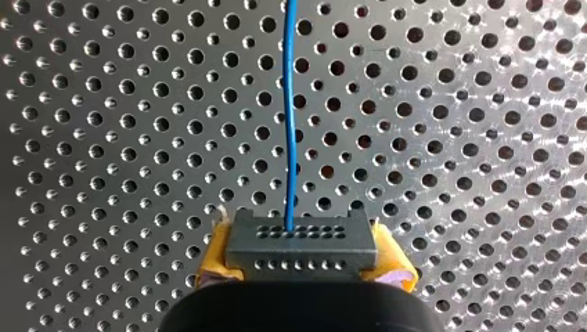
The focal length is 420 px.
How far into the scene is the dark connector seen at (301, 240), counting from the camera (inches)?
approx. 4.4 inches

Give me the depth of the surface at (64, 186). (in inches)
approx. 10.3 inches

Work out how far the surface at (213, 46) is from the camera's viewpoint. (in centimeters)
approx. 23.6 centimeters

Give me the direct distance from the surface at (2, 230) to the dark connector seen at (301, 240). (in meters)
approx. 0.250 meters

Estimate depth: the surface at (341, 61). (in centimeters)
approx. 23.4 centimeters

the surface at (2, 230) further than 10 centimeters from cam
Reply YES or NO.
YES

